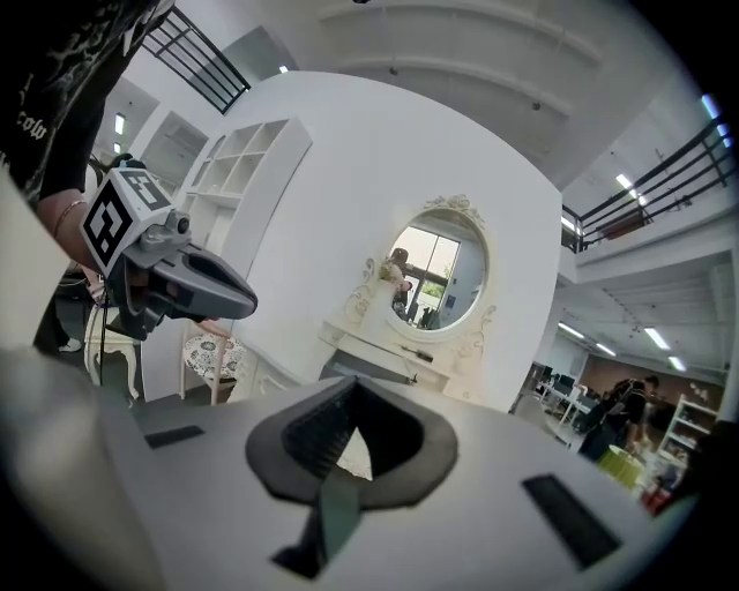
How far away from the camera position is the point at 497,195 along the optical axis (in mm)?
679

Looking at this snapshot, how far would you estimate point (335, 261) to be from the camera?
0.857 metres

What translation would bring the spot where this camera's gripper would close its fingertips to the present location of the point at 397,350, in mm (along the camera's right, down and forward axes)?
(142, 167, 566)

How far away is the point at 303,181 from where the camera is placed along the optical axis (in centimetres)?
95.3

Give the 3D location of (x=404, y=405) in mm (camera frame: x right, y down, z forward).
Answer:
(20, 54, 76)

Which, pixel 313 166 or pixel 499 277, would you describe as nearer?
pixel 499 277

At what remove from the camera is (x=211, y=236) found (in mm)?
1138

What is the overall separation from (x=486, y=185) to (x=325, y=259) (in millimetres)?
921

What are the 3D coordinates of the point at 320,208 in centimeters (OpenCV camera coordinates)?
(-24.4, -48.7, 90.2)

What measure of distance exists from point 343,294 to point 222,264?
677 millimetres

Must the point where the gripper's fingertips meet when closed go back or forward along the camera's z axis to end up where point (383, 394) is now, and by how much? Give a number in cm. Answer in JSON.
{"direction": "back", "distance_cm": 1.9}

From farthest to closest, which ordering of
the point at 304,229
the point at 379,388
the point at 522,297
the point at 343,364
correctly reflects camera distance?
the point at 304,229 → the point at 522,297 → the point at 343,364 → the point at 379,388

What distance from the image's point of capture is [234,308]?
149 millimetres

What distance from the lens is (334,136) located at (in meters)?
0.920

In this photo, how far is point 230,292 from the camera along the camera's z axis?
14.8 centimetres

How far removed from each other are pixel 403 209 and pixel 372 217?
15.7 cm

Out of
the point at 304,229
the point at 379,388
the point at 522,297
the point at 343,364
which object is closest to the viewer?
the point at 379,388

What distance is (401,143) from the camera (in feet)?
2.625

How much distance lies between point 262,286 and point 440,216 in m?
1.060

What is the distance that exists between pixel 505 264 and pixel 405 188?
1.959 ft

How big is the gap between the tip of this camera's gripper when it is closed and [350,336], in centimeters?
55.4

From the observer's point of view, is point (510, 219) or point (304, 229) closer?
point (510, 219)

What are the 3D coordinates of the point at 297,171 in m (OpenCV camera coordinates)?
(-0.442, -0.824, 0.974)

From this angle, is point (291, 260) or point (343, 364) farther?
point (291, 260)

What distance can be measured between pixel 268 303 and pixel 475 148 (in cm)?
150.6

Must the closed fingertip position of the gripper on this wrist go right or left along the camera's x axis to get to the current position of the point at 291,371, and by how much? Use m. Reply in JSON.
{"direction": "left", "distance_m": 0.175}

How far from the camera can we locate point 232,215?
107.9 centimetres
